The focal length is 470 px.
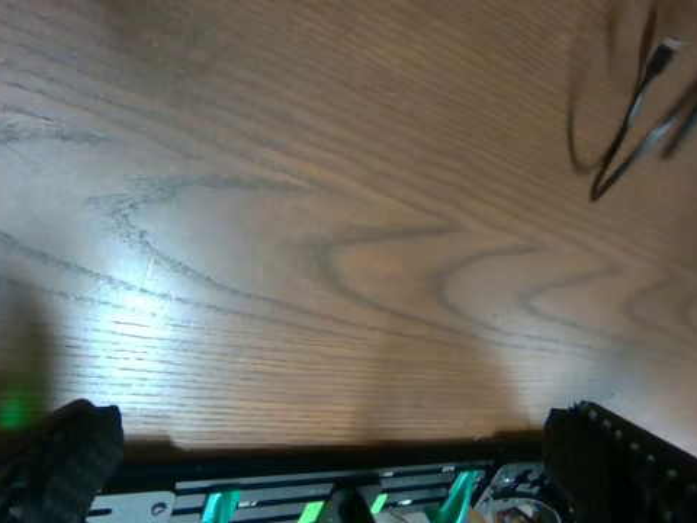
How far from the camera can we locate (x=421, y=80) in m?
0.26

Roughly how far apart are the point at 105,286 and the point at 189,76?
0.12 m

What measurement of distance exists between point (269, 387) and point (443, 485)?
22.1 cm

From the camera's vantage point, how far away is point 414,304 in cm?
33.6

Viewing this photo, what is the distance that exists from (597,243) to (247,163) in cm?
29.6

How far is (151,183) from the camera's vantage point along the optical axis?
0.739 ft

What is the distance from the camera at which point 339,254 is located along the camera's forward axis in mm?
290

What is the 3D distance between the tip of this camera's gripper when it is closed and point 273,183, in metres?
0.18

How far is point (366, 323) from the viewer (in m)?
0.33

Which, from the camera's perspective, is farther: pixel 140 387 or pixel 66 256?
pixel 140 387

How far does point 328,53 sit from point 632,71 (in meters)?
0.22

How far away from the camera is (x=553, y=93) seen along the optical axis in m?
0.30

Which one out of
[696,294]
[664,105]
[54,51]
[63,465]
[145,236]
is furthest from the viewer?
[696,294]

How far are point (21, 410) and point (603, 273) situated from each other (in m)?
0.44

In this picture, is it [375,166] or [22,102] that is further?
[375,166]

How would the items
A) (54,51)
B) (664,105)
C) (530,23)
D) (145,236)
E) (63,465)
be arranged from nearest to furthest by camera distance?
(63,465) < (54,51) < (145,236) < (530,23) < (664,105)

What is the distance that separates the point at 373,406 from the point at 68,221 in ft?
0.84

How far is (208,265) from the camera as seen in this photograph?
0.26 meters

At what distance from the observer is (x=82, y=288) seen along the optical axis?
9.26 inches

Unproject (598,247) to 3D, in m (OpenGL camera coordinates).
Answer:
(0.206, 0.011, -0.391)

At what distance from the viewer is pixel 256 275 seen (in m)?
0.27

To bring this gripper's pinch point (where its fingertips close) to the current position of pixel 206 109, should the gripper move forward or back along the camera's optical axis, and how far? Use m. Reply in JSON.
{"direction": "forward", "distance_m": 0.124}

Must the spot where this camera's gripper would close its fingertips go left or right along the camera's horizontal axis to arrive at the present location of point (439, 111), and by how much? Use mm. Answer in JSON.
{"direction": "right", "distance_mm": 55}

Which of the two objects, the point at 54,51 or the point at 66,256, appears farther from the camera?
the point at 66,256

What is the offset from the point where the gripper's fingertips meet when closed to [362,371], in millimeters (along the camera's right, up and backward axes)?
(13, -47, -253)

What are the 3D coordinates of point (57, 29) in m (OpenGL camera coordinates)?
(-0.115, 0.092, -0.182)

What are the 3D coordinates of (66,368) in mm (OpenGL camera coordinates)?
(-155, -59, -253)
